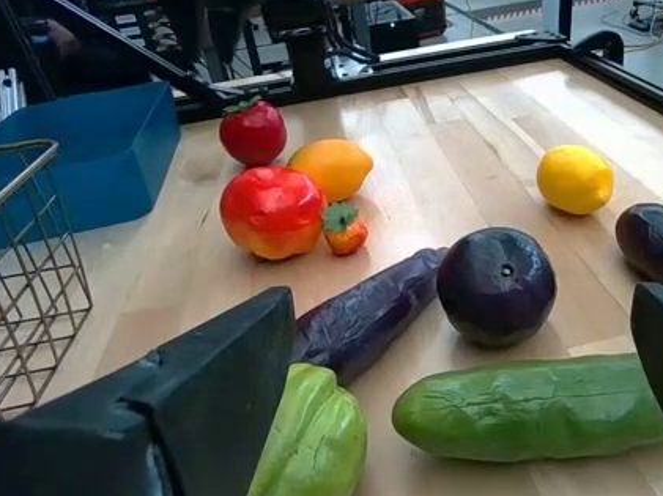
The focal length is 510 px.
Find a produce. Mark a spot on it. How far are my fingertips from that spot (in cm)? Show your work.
Where the fingertips would meet: pixel (456, 313), depth ≈ 10.9 cm
Produce: pixel (455, 407), depth ≈ 22.4 cm
Forward = object depth - fingertip depth = 22.4 - 10.9 = 11.5 cm
Right of the fingertips ≈ 1.1 cm
Down from the fingertips ≈ 6.1 cm
Distance = √(forward² + right² + down²) = √(11.5² + 1.1² + 6.1²) = 13.1 cm
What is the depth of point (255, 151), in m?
0.534
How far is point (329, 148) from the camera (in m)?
0.447
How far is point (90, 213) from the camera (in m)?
0.473
